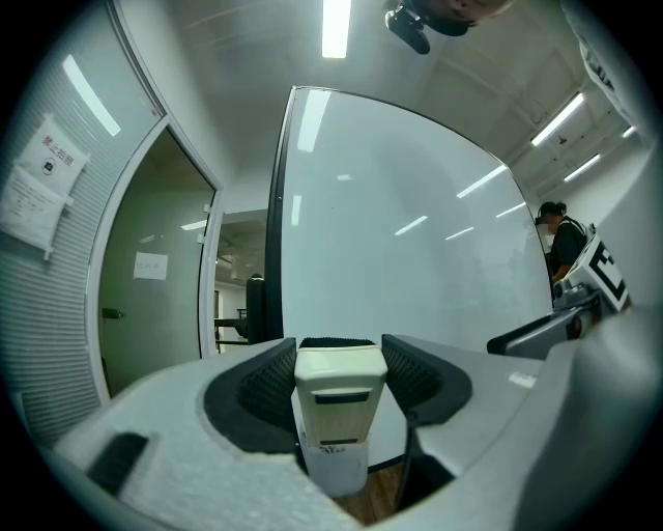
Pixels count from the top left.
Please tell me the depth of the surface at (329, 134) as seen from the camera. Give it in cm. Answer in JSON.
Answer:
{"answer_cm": 26.2}
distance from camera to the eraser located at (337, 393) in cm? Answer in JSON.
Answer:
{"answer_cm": 6.4}
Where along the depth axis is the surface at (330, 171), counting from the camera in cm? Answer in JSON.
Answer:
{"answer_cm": 23.6}
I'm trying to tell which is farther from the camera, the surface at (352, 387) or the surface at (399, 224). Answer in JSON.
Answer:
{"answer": "surface at (399, 224)"}
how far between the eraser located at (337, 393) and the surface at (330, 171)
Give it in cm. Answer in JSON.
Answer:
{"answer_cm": 27.6}
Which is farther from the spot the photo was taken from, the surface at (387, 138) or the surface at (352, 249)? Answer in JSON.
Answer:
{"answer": "surface at (387, 138)"}
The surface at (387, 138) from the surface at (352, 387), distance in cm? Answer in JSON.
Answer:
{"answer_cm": 43.6}
